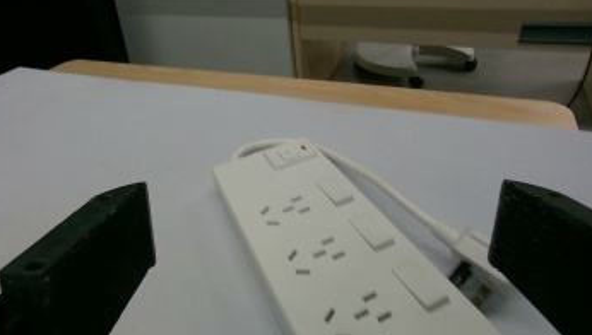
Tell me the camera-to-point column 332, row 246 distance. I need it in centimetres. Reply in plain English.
The camera sees point column 332, row 246 at a depth of 21.9 centimetres.
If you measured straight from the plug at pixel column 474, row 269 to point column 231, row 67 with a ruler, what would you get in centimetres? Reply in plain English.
distance from the plug at pixel column 474, row 269 to point column 231, row 67 is roughly 157.1 centimetres
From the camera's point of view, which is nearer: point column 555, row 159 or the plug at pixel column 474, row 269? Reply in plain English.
In the depth comparison of point column 555, row 159 and the plug at pixel column 474, row 269, the closer one is the plug at pixel column 474, row 269.
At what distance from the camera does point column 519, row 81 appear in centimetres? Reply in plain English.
Relative to the camera, point column 519, row 81 sits at a depth of 174.4 centimetres.
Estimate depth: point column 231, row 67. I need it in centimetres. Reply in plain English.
The z-distance from the camera to point column 231, row 67 is 164.3 centimetres.
